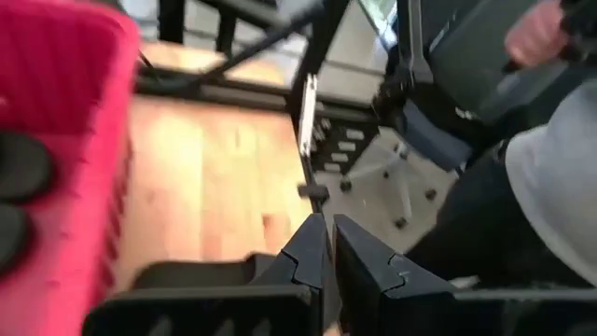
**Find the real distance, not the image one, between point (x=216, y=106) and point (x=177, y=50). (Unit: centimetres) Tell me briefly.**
~17.5 centimeters

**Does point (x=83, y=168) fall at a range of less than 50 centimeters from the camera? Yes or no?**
yes

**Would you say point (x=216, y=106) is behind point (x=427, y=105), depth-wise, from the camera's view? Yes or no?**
no

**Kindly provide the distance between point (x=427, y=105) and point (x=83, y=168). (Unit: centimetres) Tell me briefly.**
My estimate is 151.8 centimeters.

